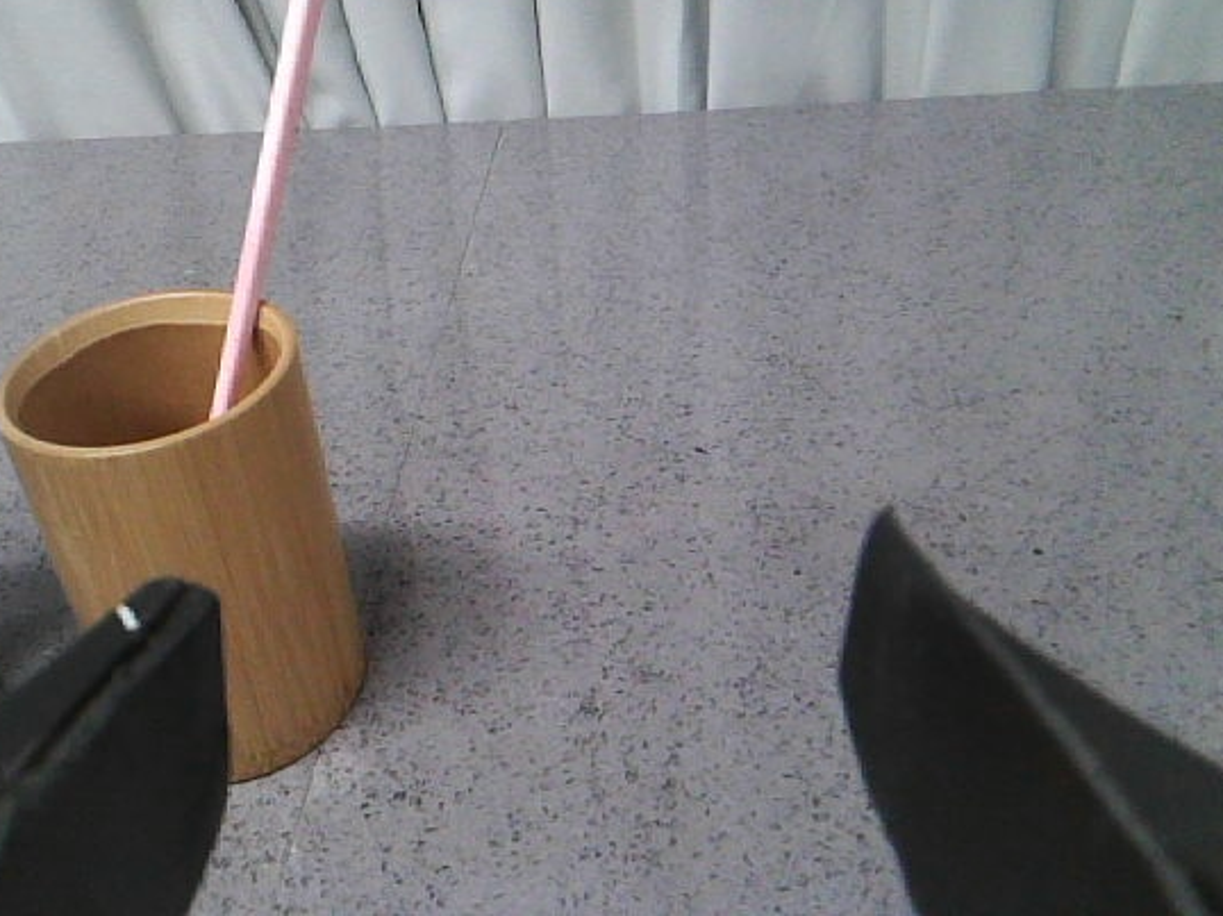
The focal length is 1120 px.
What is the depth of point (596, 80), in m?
0.752
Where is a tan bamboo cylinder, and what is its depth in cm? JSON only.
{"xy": [144, 489], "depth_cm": 28.2}
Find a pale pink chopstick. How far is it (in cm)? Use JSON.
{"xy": [308, 1], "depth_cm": 31.1}
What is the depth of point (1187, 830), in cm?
6.7
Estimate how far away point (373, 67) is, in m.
0.761
